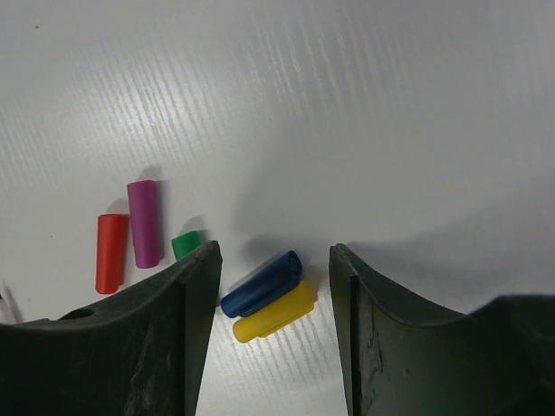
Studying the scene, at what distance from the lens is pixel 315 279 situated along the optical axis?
15.9cm

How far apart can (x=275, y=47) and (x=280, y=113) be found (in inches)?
1.04

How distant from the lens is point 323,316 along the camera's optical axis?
0.161 meters

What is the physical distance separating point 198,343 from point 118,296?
0.136ft

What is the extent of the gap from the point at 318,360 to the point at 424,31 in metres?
0.147

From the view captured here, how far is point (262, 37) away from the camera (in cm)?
14.5

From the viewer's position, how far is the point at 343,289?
0.118 meters

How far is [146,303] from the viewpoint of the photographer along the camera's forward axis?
84 mm

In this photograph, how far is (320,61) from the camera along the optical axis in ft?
0.463

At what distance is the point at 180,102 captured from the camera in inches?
6.25

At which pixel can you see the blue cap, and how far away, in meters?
(262, 284), 0.156 meters

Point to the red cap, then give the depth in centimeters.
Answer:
(110, 253), 17.5 centimeters

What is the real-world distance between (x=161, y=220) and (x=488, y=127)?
0.478 ft

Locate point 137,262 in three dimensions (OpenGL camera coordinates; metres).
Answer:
(-0.066, -0.026, -0.170)

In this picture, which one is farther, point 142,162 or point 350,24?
point 142,162

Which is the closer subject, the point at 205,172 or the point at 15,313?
the point at 205,172

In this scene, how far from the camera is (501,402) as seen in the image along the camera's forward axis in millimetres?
37

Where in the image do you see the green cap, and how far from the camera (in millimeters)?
(185, 242), 162 millimeters

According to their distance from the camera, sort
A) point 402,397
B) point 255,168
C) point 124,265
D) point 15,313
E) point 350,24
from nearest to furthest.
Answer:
1. point 402,397
2. point 350,24
3. point 255,168
4. point 124,265
5. point 15,313

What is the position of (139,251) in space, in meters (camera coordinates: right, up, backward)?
(-0.065, -0.021, -0.169)
